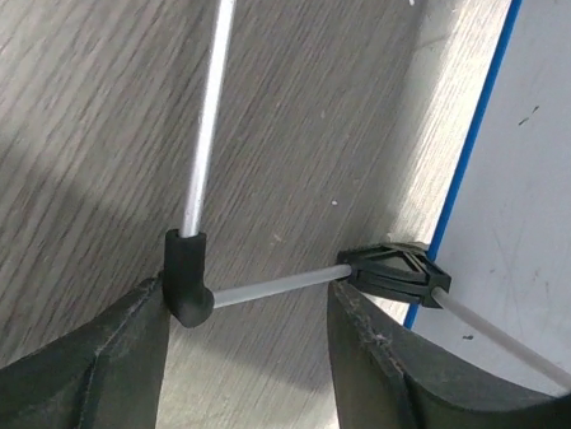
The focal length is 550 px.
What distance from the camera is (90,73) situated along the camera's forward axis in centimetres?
11.6

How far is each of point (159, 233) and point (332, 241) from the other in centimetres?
8.7

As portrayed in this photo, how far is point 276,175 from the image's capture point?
17.6 centimetres

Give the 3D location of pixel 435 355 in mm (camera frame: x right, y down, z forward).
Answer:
(25, 23, 92)

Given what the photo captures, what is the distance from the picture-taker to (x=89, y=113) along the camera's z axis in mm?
119

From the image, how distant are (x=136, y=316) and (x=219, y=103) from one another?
2.55 inches

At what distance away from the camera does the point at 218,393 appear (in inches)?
7.35

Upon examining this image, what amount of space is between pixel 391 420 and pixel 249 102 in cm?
10.3

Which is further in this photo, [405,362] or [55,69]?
[55,69]

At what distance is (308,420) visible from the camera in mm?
246

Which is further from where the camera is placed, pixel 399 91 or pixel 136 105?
pixel 399 91

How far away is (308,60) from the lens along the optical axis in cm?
17.2

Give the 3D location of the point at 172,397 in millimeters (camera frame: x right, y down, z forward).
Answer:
(-36, 57, 169)

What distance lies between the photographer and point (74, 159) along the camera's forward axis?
11.9cm

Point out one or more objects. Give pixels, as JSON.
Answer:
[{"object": "thin wire stand", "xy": [275, 287]}]

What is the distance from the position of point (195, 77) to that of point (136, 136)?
0.02m

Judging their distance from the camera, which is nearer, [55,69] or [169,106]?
[55,69]

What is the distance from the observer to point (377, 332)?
0.10 m
